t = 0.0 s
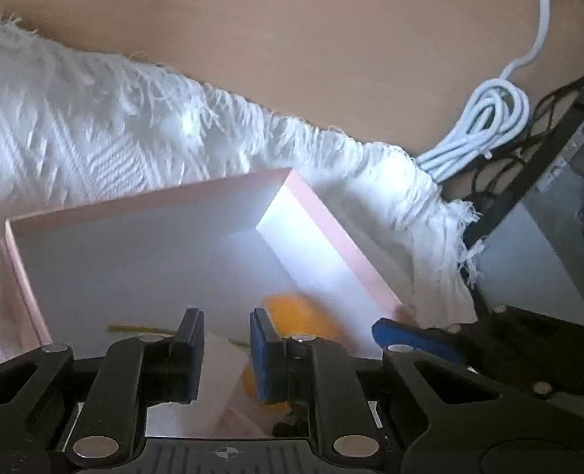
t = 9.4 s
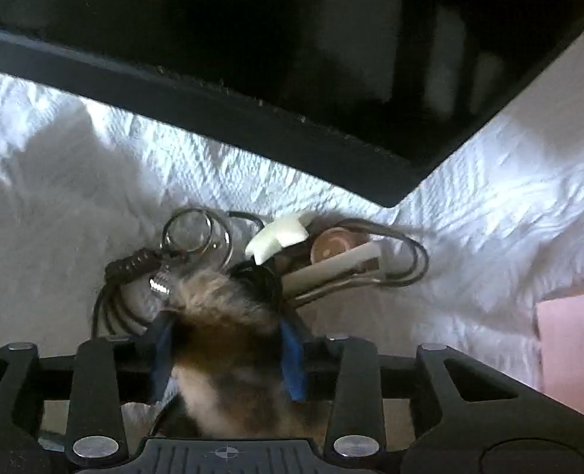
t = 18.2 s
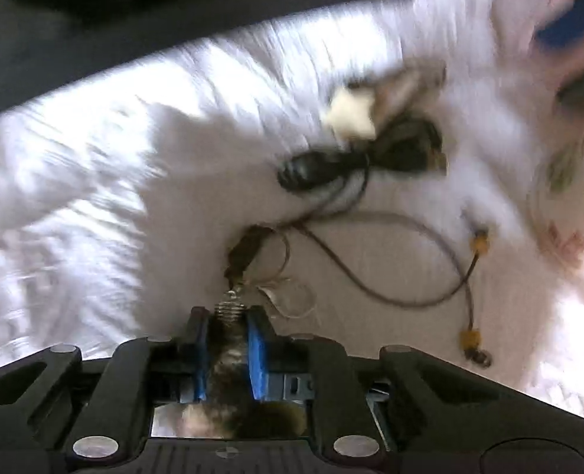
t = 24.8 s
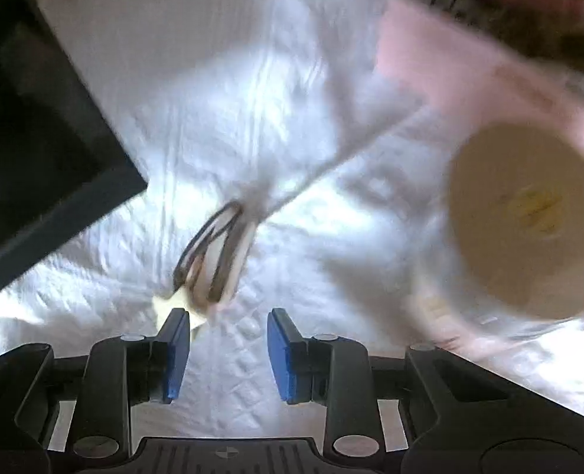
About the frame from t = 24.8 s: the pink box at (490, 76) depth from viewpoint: 8 inches
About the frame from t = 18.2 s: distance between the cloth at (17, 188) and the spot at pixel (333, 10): 7 inches
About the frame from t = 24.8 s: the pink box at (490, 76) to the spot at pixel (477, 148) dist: 4 inches
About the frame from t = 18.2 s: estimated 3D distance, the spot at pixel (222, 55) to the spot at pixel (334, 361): 8 inches
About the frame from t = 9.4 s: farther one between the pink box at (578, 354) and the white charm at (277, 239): the pink box
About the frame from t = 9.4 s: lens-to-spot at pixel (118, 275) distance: 6 inches
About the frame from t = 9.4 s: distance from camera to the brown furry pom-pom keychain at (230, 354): 5 inches
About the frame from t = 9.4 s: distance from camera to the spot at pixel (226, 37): 3 inches
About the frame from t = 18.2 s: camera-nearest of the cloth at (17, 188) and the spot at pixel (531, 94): the cloth at (17, 188)
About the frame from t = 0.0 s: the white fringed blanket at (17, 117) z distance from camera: 8 inches
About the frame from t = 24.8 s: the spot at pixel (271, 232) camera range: 9 inches
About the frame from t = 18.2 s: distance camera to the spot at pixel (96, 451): 2 inches
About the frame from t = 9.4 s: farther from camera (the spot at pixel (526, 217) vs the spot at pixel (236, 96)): the spot at pixel (526, 217)
